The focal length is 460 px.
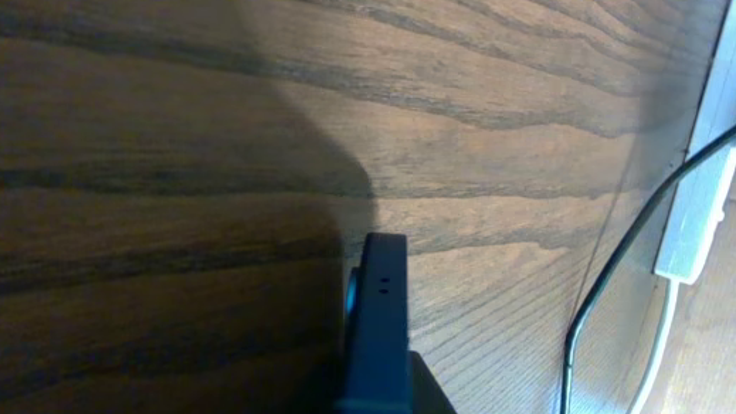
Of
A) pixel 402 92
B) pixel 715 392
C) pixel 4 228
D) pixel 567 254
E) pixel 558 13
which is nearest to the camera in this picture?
pixel 4 228

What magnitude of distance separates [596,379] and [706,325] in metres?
0.52

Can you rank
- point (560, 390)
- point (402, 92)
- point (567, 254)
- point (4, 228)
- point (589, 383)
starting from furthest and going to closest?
1. point (589, 383)
2. point (560, 390)
3. point (567, 254)
4. point (402, 92)
5. point (4, 228)

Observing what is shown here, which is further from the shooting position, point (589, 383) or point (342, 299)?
point (589, 383)

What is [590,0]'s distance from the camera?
14.2cm

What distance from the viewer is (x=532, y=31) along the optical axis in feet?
0.40

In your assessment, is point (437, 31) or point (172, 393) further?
point (437, 31)

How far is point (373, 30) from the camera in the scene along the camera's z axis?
80 mm

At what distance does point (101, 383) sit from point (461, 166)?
8.5 cm

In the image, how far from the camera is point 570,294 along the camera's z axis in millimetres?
209

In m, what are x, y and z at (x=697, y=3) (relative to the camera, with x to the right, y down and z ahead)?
(0.173, -0.107, 0.239)

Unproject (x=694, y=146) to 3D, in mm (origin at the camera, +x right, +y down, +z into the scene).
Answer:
(227, -42, 317)

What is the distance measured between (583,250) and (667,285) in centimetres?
22.4

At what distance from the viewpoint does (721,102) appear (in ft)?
0.98

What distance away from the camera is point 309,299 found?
0.09 m

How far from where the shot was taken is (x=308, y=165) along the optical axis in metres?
0.08

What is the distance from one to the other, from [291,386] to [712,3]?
1.046 ft

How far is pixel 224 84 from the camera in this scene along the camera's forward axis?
0.06m

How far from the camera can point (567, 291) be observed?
0.675 ft

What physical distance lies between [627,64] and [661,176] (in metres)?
0.14

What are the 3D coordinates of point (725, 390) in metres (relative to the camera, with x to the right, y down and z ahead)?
(0.527, 0.271, 0.665)

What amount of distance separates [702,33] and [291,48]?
294 mm

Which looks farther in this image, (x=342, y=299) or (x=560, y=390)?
(x=560, y=390)
